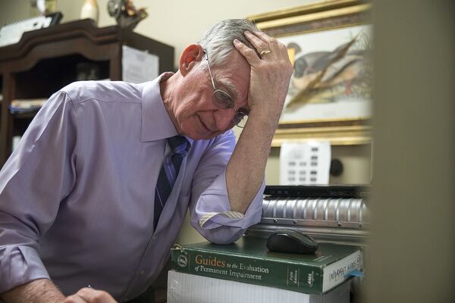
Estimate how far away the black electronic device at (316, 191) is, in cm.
94.1
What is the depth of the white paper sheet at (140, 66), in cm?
177.1
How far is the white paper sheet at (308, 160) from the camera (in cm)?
157.8
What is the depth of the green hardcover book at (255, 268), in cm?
66.6
